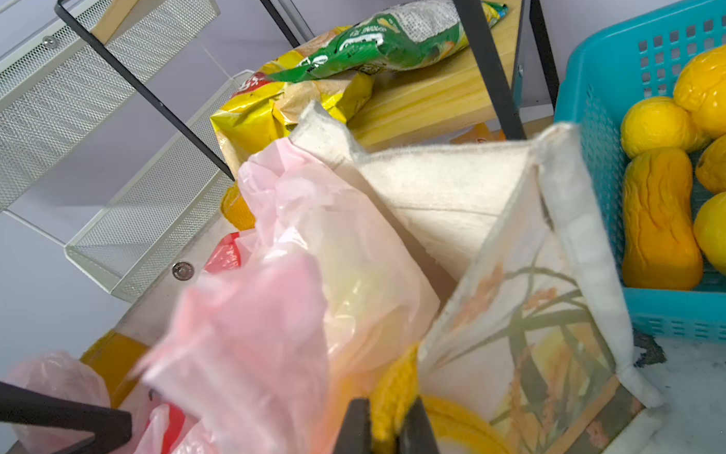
Input: is point 572,254 further away than 4.6 centimetres from cam
Output: yes
Input: Between point 53,444 and point 489,214, which is nearer the lens?
Output: point 489,214
Input: What's the z-distance of point 725,273 from the camera?
Output: 21.6 centimetres
